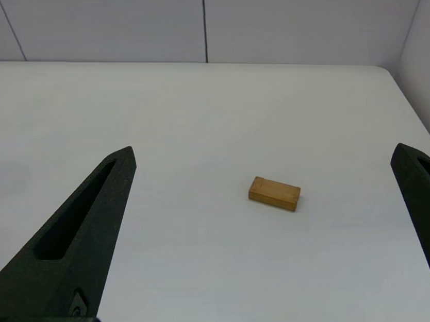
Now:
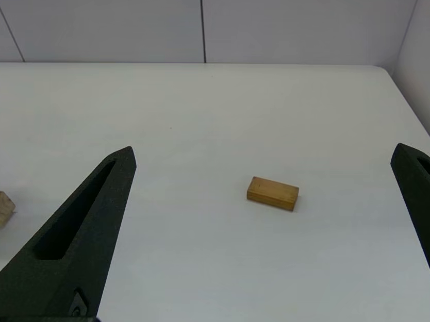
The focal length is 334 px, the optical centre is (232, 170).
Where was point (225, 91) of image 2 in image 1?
[226, 91]
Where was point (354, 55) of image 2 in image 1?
[356, 56]
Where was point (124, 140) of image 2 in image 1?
[125, 139]
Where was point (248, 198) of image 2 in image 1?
[250, 198]
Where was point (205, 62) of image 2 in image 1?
[206, 61]
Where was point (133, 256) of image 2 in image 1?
[133, 254]
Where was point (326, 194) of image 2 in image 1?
[326, 194]
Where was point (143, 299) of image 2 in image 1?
[142, 297]
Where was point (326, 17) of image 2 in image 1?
[327, 17]
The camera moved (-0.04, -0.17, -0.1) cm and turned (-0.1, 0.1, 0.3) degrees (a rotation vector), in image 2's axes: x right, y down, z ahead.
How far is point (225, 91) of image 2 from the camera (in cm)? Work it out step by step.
Same point in image 1: (226, 91)
Lens distortion: small
Corrected for the turn = (226, 91) rotated by (0.1, -0.1, -0.3) degrees = (225, 90)
Parallax in y = 90 - 91 = -1 px, too small to triangulate
Depth ≈ 58.4 cm
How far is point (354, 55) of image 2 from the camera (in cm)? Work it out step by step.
Same point in image 1: (356, 56)
Lens distortion: small
Corrected for the turn = (356, 56) rotated by (0.1, -0.1, -0.3) degrees = (355, 55)
Parallax in x = 355 - 354 = 1 px, too small to triangulate
Depth ≈ 64.2 cm
